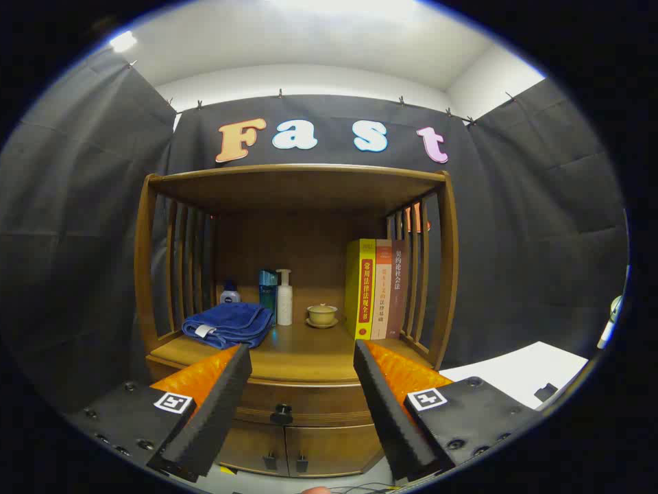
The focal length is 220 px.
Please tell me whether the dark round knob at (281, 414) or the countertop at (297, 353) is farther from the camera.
the countertop

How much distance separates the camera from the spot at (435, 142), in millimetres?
~1084 millimetres

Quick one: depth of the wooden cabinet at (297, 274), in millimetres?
~689 millimetres

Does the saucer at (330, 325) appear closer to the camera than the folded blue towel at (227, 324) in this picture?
no

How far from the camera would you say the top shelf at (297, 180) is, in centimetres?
~39.2 centimetres

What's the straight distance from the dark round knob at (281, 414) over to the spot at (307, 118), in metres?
~1.429 metres

